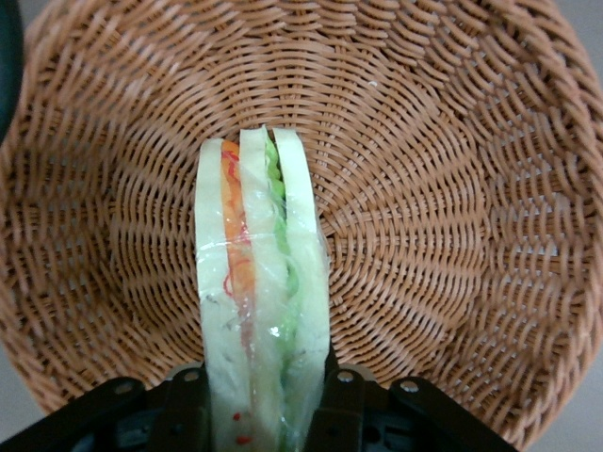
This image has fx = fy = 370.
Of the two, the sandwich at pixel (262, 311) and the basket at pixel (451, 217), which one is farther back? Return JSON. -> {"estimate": "basket"}
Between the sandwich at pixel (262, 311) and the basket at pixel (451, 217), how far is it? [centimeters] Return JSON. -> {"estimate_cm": 12.3}
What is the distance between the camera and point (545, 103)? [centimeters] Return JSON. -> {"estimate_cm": 15.8}
